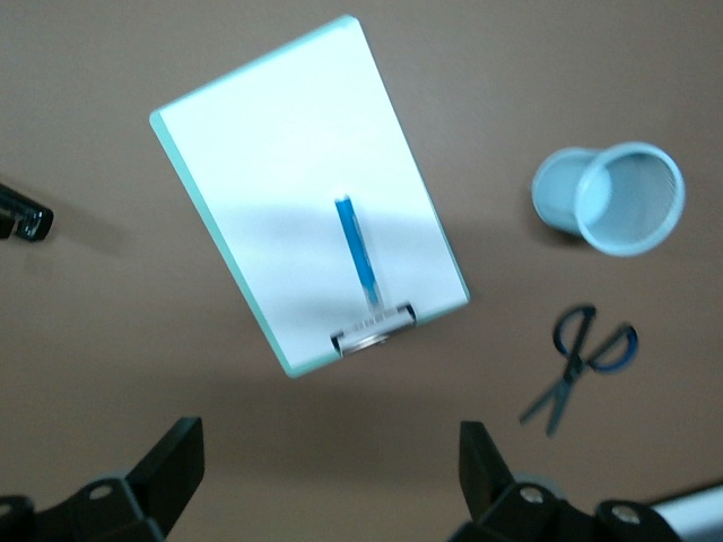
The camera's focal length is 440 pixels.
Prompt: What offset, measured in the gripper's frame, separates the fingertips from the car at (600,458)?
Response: Not in the image.

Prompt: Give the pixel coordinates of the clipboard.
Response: (305,192)

